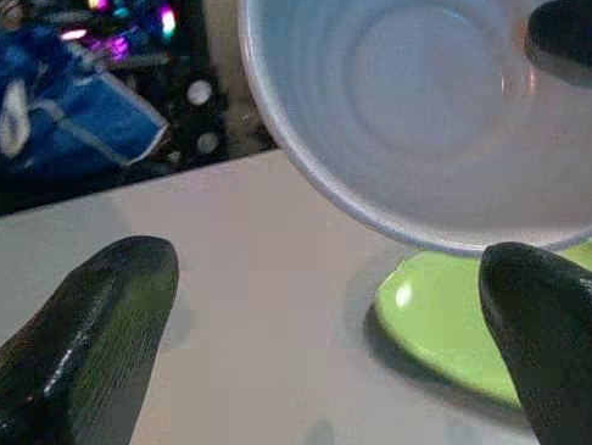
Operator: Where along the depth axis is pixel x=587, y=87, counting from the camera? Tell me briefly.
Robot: About 17.9 cm from the camera.
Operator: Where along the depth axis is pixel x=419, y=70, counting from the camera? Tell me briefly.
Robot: About 18.8 cm from the camera.
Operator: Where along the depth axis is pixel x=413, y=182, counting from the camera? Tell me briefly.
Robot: About 17.6 cm from the camera.
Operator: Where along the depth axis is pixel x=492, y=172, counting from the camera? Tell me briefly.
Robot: About 17.8 cm from the camera.
